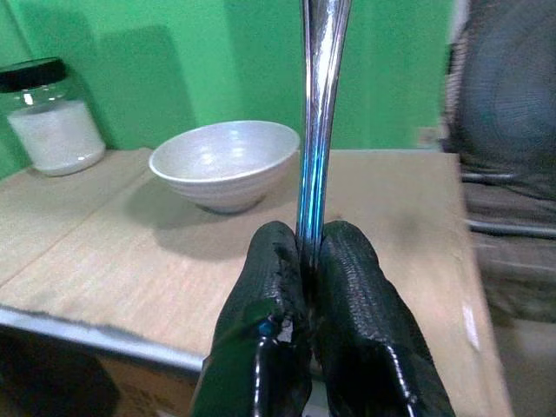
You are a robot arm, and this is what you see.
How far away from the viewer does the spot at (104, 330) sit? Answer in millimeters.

Close to 272 mm.

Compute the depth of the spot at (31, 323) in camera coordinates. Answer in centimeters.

Maybe 29 cm.

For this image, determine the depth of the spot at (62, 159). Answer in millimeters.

I'd say 526 mm.

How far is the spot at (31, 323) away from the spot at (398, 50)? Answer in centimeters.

44 cm or so.

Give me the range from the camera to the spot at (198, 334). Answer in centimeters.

I'd say 26 cm.

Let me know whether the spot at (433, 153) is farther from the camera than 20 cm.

yep

